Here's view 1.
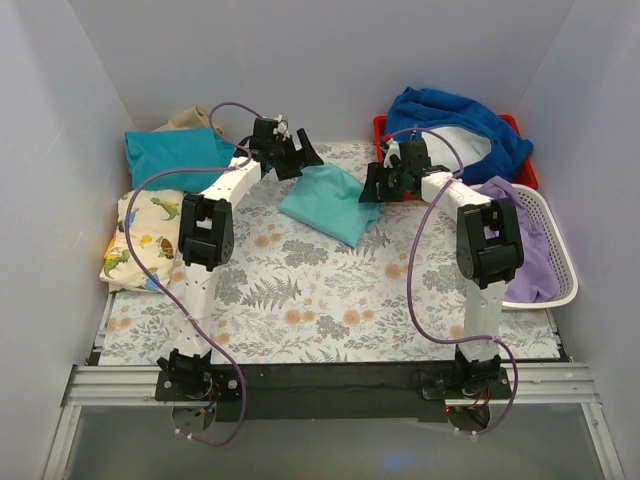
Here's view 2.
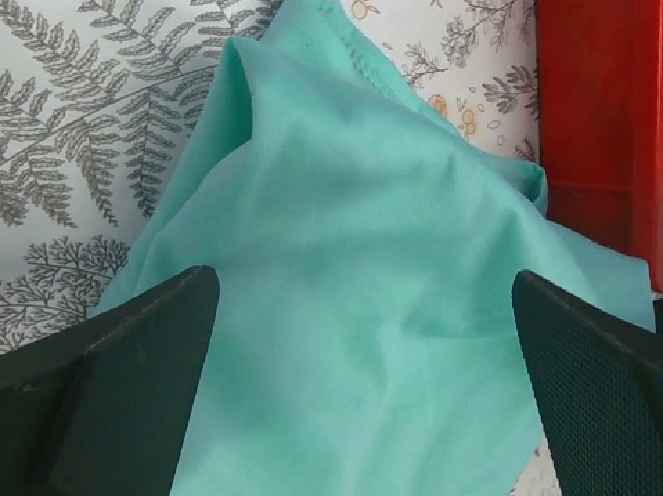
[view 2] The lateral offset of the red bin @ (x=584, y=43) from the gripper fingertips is 0.118 m to the right.
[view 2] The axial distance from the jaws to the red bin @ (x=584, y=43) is 0.175 m.
